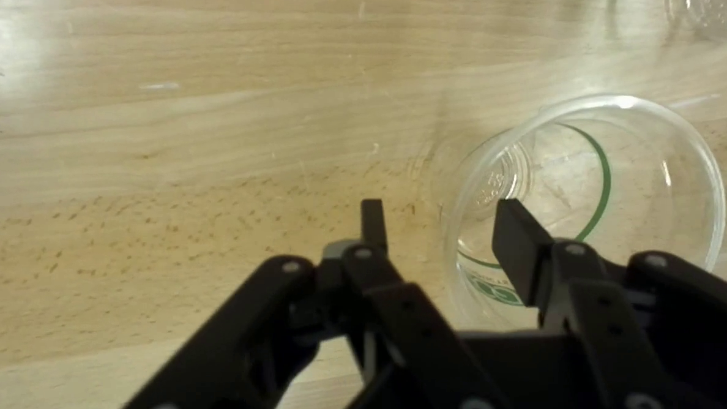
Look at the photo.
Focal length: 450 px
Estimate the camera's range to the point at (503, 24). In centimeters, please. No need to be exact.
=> 22 centimeters.
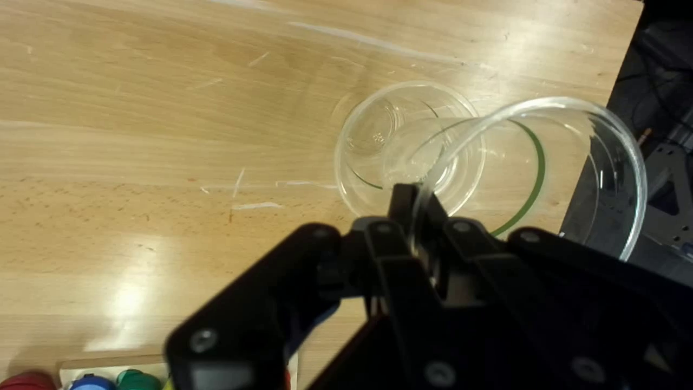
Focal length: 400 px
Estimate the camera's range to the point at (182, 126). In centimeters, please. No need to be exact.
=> 31 centimeters.
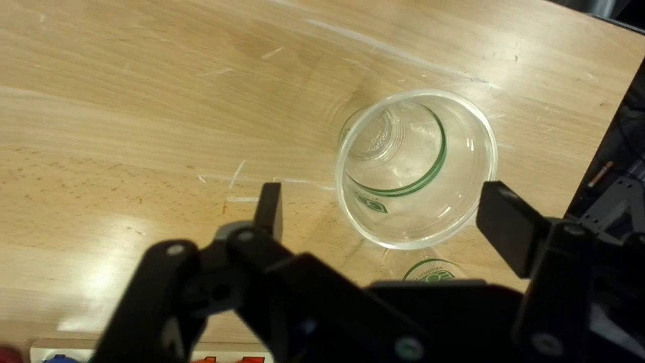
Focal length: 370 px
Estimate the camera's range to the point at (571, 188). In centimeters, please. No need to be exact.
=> 37 centimeters.
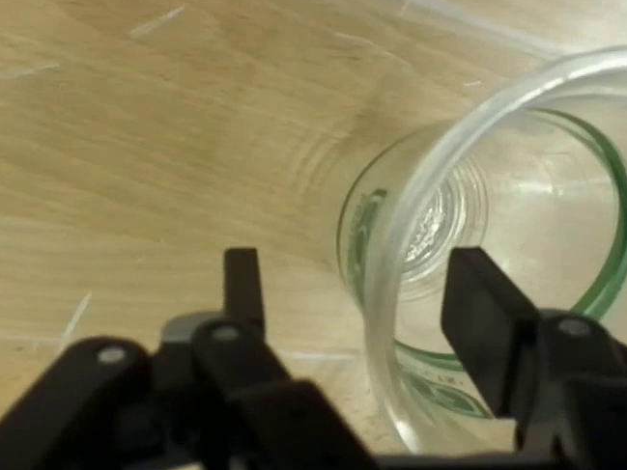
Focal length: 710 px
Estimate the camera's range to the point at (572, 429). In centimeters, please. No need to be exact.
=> 10 centimeters.
